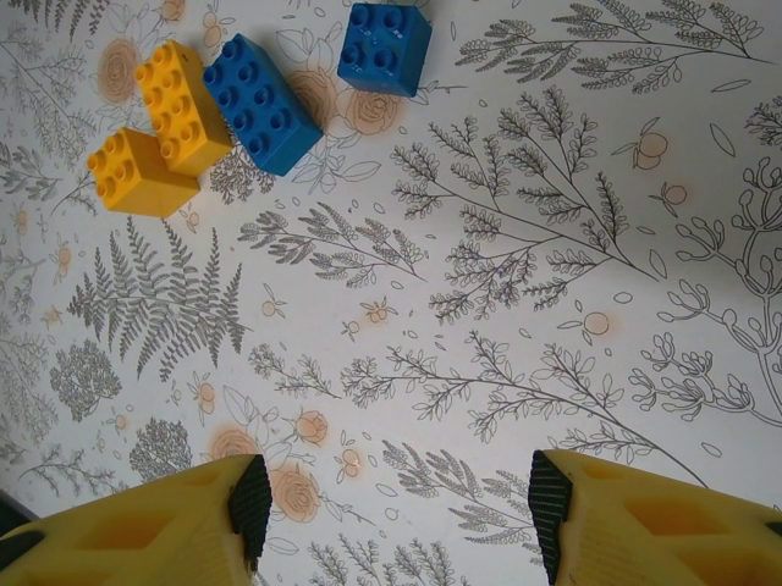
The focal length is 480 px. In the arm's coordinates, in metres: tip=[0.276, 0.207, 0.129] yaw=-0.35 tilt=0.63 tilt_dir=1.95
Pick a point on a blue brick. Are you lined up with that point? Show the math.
Blue brick: pixel (262, 109)
Going straight down, the gripper lands at: (518, 380)
Error right in the picture ≈ -0.112 m
Error up in the picture ≈ 0.126 m
Picture right, in the arm's axes = (cos(yaw), sin(yaw)) = (cos(-0.35), sin(-0.35)) = (0.939, -0.343)
Picture up, in the arm's axes = (-sin(yaw), cos(yaw)) = (0.343, 0.939)
Move = error right × picture right + error up × picture up = -0.112 × (0.939, -0.343) + 0.126 × (0.343, 0.939) = (-0.062, 0.157) m
Target = tip + move = (0.276, 0.207) + (-0.062, 0.157) = (0.214, 0.364) m
Length of the move = √((-0.062)² + 0.157²) = 0.169 m
Lined up (within 0.02 m)? 0.169 ≥ 0.02, so no
